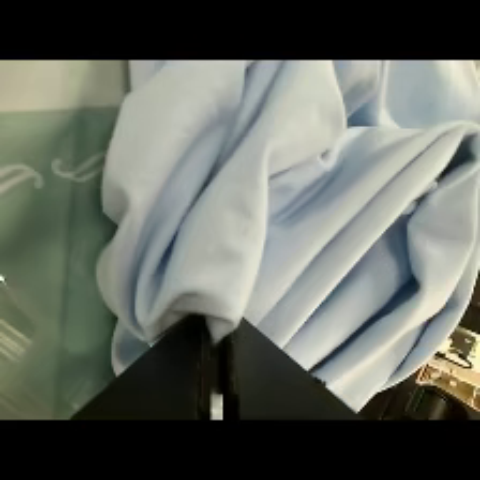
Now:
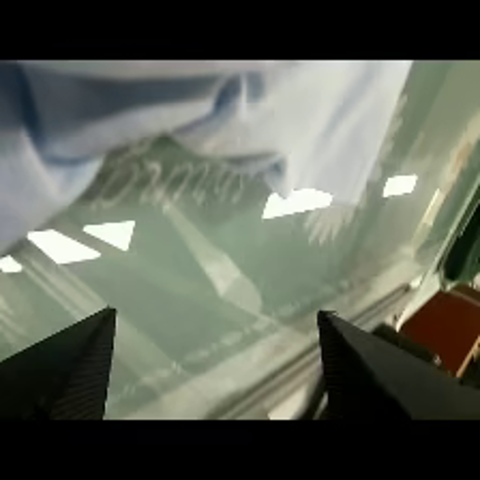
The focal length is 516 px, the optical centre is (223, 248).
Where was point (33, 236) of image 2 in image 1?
out of view
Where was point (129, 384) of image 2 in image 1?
out of view
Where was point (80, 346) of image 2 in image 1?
on the gripper
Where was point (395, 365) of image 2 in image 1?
on the gripper
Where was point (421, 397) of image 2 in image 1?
on the gripper
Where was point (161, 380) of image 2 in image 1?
out of view
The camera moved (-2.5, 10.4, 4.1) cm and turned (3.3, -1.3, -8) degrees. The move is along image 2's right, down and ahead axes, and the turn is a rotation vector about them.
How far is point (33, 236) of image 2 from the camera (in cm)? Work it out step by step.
In image 1: out of view, so can't triangulate
Depth ≈ 16.7 cm
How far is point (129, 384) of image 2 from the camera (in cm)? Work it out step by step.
In image 1: out of view, so can't triangulate
Depth ≈ 26.1 cm
